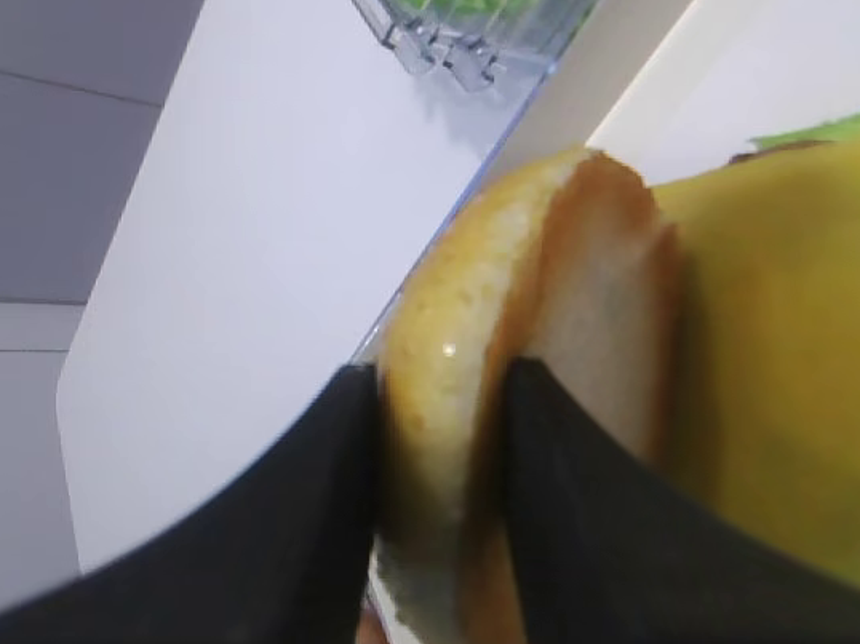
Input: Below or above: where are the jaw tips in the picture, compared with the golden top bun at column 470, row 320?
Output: below
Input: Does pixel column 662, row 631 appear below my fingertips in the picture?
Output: yes
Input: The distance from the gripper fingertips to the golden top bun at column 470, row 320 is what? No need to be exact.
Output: 2 centimeters
